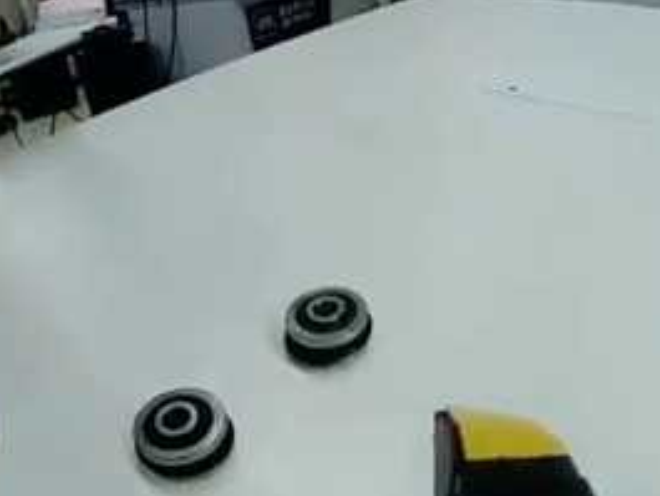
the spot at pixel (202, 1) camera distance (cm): 212.2
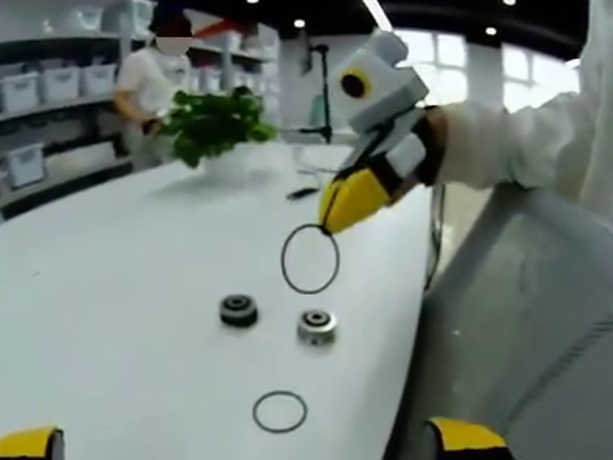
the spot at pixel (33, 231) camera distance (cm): 64.4
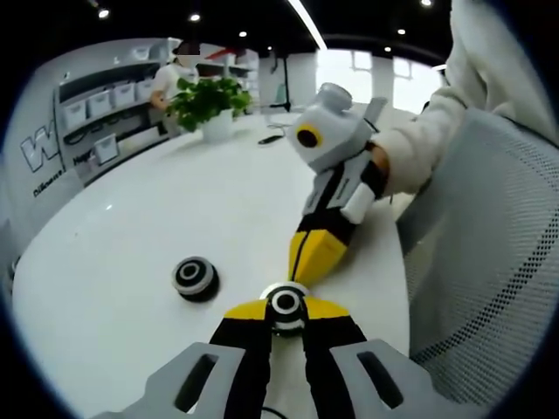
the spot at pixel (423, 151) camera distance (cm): 17.5
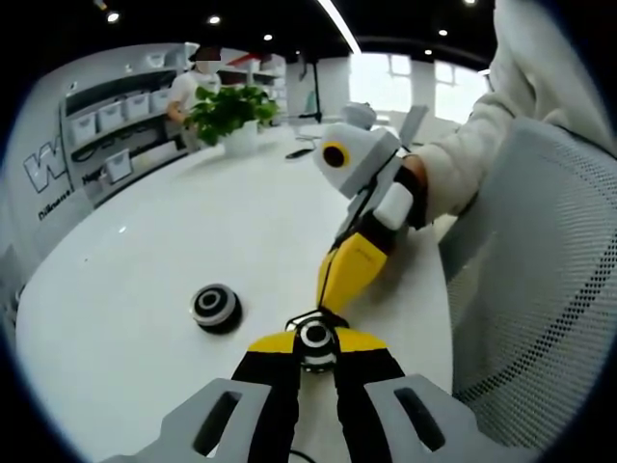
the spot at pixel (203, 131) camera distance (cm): 59.7
